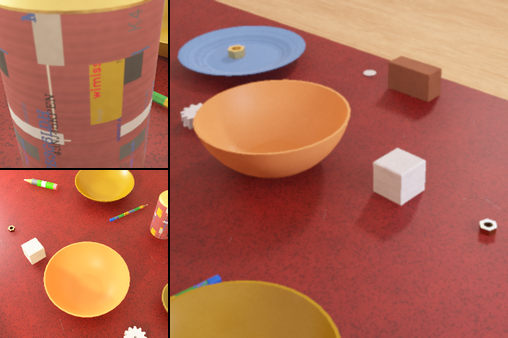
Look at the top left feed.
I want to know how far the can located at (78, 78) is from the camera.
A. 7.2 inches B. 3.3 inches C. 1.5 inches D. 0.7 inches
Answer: B. 3.3 inches
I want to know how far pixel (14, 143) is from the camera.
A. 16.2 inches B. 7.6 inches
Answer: B. 7.6 inches
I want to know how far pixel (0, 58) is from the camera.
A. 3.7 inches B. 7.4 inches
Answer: A. 3.7 inches
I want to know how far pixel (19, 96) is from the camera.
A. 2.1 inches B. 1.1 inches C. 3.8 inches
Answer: C. 3.8 inches
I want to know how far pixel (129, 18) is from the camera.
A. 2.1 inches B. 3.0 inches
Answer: B. 3.0 inches
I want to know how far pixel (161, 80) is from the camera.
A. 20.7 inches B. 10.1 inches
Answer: B. 10.1 inches
